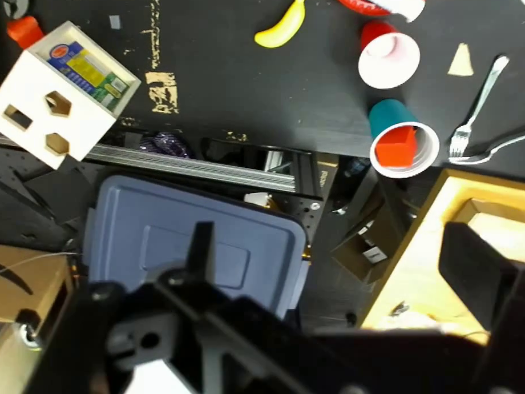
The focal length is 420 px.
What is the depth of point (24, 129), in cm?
63.8
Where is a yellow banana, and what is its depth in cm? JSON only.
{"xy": [273, 37], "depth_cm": 63.1}
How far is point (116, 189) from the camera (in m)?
0.71
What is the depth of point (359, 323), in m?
1.05
